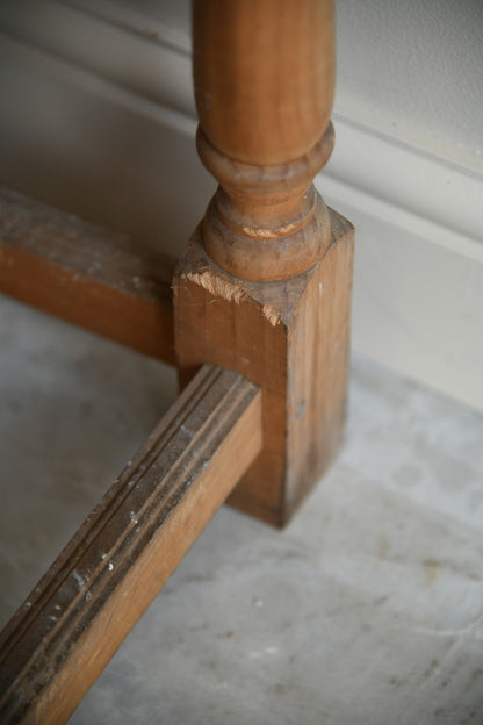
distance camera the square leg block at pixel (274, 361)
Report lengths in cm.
66.0 cm
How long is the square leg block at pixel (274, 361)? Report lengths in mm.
130 mm
